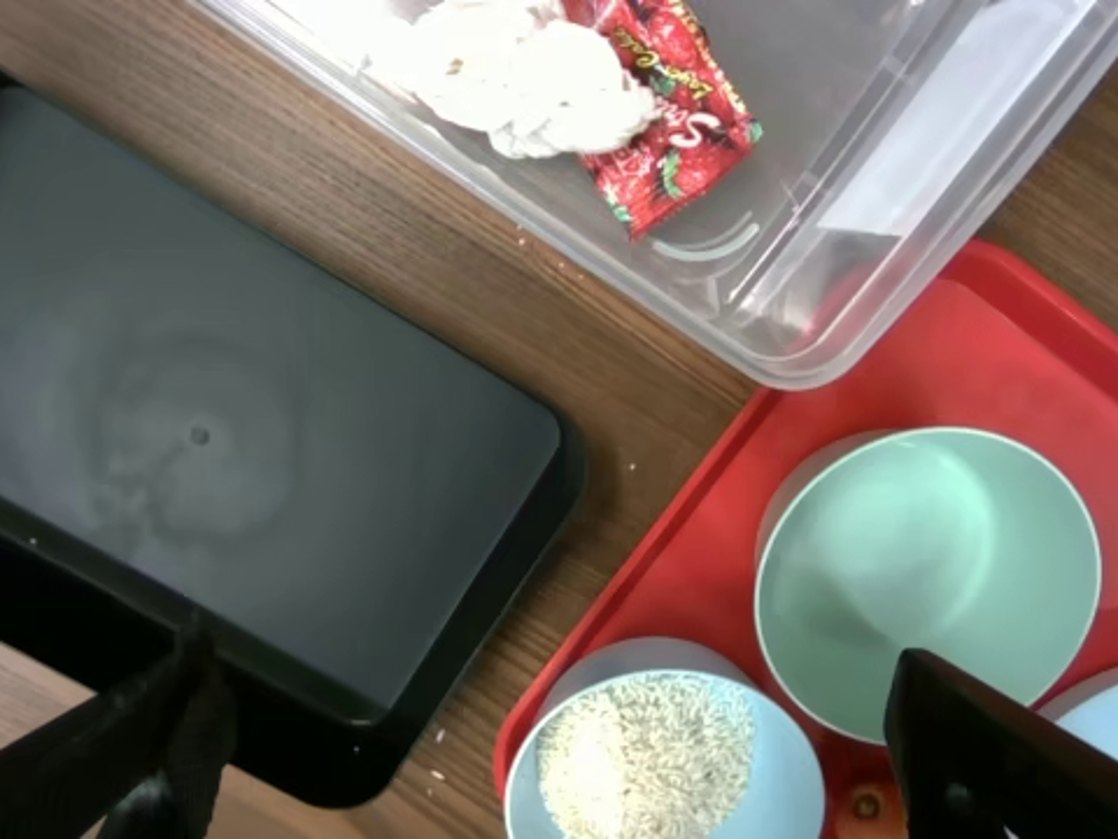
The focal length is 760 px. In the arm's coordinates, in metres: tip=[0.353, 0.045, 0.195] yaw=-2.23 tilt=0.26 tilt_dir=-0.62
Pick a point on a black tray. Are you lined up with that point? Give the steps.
Black tray: pixel (394, 539)
Where the gripper would land: (562, 406)
Offset right in the picture: about -0.068 m
Offset up in the picture: about -0.056 m
Picture right, in the arm's axes = (cos(yaw), sin(yaw)) = (cos(-2.23), sin(-2.23)) = (-0.612, -0.790)
Picture up, in the arm's axes = (-sin(yaw), cos(yaw)) = (0.790, -0.612)
Move = offset right * picture right + offset up * picture up = -0.068 * (-0.612, -0.790) + (-0.056) * (0.790, -0.612) = (-0.003, 0.088) m
Target = tip + move = (0.353, 0.045) + (-0.003, 0.088) = (0.350, 0.133) m
Length of the move = sqrt((-0.003)^2 + 0.088^2) = 0.088 m
Lined up (within 0.02 m)? 0.088 >= 0.02, so no
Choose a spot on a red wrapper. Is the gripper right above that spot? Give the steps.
Red wrapper: pixel (653, 175)
Where the gripper would land: (562, 406)
Offset right in the picture: about 0.031 m
Offset up in the picture: about 0.084 m
Picture right, in the arm's axes = (cos(yaw), sin(yaw)) = (cos(-2.23), sin(-2.23)) = (-0.612, -0.790)
Picture up, in the arm's axes = (-sin(yaw), cos(yaw)) = (0.790, -0.612)
Move = offset right * picture right + offset up * picture up = 0.031 * (-0.612, -0.790) + 0.084 * (0.790, -0.612) = (0.047, -0.076) m
Target = tip + move = (0.353, 0.045) + (0.047, -0.076) = (0.400, -0.031) m
Length of the move = sqrt(0.047^2 + (-0.076)^2) = 0.089 m
Lined up (within 0.02 m)? 0.089 >= 0.02, so no
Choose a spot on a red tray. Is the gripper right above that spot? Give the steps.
Red tray: pixel (1000, 360)
Where the gripper would land: (562, 406)
Offset right in the picture: about 0.169 m
Offset up in the picture: about 0.020 m
Picture right, in the arm's axes = (cos(yaw), sin(yaw)) = (cos(-2.23), sin(-2.23)) = (-0.612, -0.790)
Picture up, in the arm's axes = (-sin(yaw), cos(yaw)) = (0.790, -0.612)
Move = offset right * picture right + offset up * picture up = 0.169 * (-0.612, -0.790) + 0.020 * (0.790, -0.612) = (-0.088, -0.146) m
Target = tip + move = (0.353, 0.045) + (-0.088, -0.146) = (0.265, -0.101) m
Length of the move = sqrt((-0.088)^2 + (-0.146)^2) = 0.170 m
Lined up (within 0.02 m)? 0.170 >= 0.02, so no
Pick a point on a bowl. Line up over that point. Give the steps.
Bowl: pixel (925, 539)
Where the gripper would land: (562, 406)
Offset right in the picture: about 0.148 m
Offset up in the picture: about -0.054 m
Picture right, in the arm's axes = (cos(yaw), sin(yaw)) = (cos(-2.23), sin(-2.23)) = (-0.612, -0.790)
Picture up, in the arm's axes = (-sin(yaw), cos(yaw)) = (0.790, -0.612)
Move = offset right * picture right + offset up * picture up = 0.148 * (-0.612, -0.790) + (-0.054) * (0.790, -0.612) = (-0.133, -0.084) m
Target = tip + move = (0.353, 0.045) + (-0.133, -0.084) = (0.220, -0.039) m
Length of the move = sqrt((-0.133)^2 + (-0.084)^2) = 0.157 m
Already lined up (within 0.02 m)? 0.157 >= 0.02, so no
